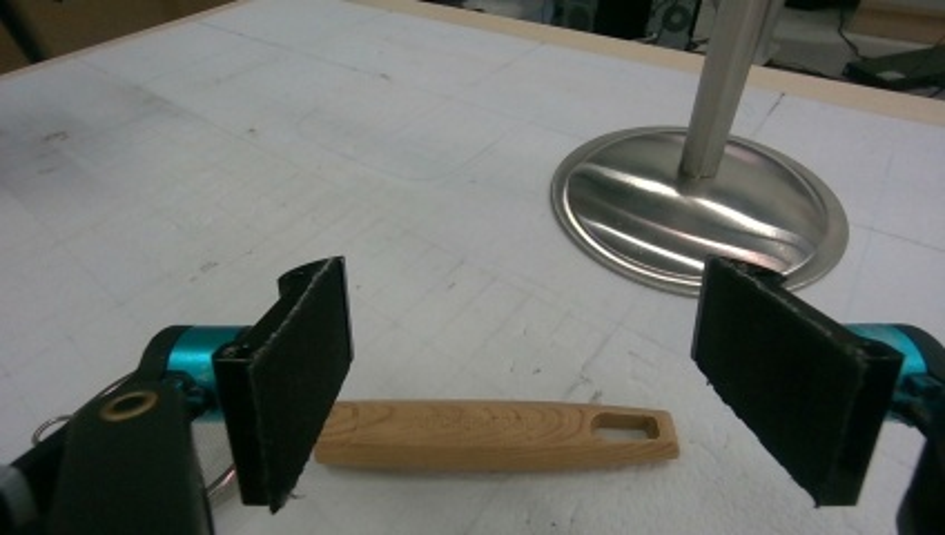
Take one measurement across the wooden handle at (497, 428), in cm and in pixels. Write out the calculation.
True span ≈ 2.1 cm
Edges: (497, 402), (497, 469)
Span in the image = 469 - 402 = 67 px
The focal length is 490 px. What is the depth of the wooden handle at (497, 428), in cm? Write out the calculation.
Depth = focal length × true span / span in the image = 490 × 2.1 / 67 = 15.4 cm
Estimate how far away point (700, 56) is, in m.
0.386
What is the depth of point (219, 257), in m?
0.251
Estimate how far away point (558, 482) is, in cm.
15.6
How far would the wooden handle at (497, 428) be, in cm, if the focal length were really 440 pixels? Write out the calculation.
Depth = focal length × true span / span in the image = 440 × 2.1 / 67 = 13.8 cm
